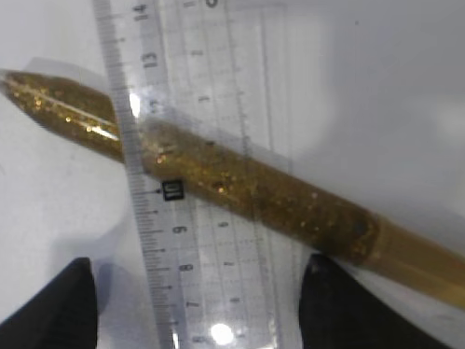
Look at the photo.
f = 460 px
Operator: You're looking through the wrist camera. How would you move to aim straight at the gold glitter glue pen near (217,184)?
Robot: right: 0.5 centimetres / up: 2.6 centimetres
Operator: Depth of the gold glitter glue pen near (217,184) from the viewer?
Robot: approximately 10.7 centimetres
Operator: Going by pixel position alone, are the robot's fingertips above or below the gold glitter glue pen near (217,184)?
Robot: below
